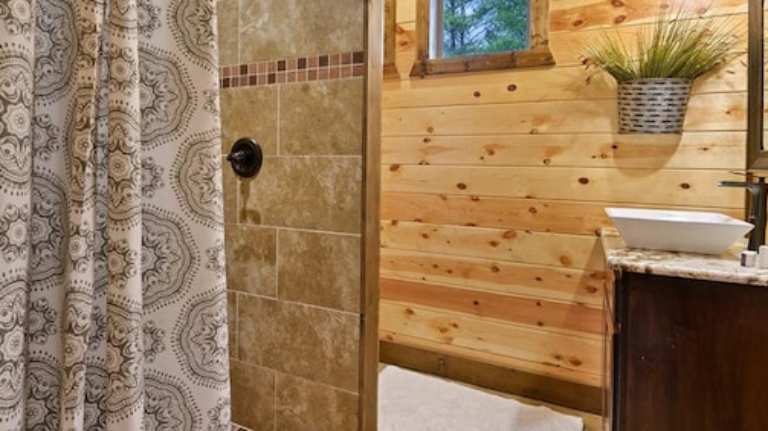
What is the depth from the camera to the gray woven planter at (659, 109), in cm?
185.2
